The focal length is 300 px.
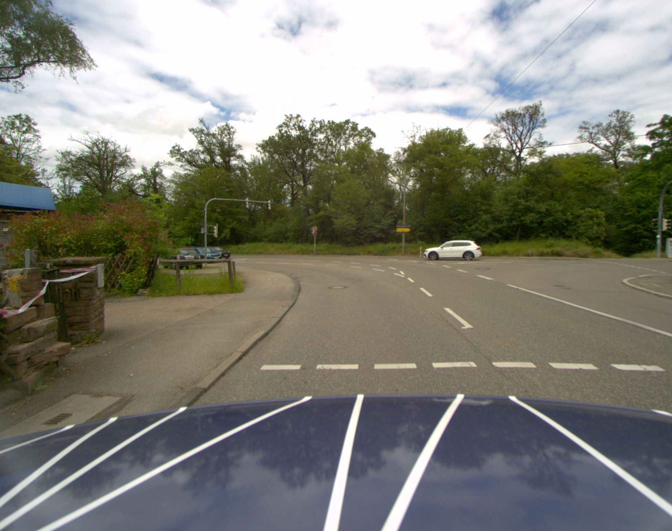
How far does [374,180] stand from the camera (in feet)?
146

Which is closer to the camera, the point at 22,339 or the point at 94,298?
the point at 22,339

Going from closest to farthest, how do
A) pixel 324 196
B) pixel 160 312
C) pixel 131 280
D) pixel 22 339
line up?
pixel 22 339 < pixel 160 312 < pixel 131 280 < pixel 324 196

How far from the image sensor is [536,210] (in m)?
25.9

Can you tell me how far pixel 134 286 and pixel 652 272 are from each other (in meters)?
22.1

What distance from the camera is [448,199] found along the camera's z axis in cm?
3101

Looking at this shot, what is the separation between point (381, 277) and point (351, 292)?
4.33 metres

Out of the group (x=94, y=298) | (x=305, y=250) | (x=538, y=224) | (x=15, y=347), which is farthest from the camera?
(x=305, y=250)

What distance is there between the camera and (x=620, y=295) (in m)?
8.73

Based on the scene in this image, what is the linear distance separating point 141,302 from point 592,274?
752 inches

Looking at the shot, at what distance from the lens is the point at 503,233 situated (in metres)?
30.3

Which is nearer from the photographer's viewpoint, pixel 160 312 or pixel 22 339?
pixel 22 339

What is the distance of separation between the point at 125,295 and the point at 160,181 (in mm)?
51878

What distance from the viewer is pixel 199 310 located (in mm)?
7372

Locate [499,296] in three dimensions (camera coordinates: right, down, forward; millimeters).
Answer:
(4932, 904, 8503)

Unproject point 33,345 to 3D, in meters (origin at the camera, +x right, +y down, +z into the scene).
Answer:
(-3.00, 0.78, 3.30)

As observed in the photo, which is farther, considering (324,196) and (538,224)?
(324,196)

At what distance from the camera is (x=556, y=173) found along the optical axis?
83.1 ft

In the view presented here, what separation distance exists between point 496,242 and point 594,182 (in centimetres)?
1024

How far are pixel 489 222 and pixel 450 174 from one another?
8736mm

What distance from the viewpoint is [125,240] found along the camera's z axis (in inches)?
325

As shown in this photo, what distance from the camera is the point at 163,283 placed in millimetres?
11036

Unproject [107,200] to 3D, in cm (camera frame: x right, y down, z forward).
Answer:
(-4001, -1172, 5550)
